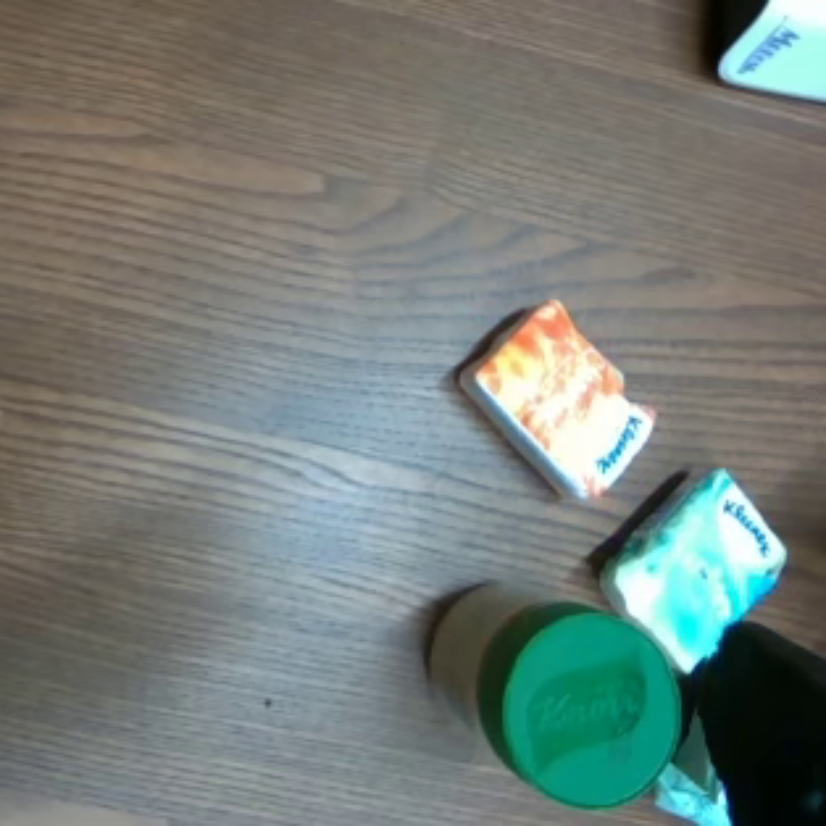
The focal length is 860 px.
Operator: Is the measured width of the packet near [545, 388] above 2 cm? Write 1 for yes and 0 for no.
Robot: 1
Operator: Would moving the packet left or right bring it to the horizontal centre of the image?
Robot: left
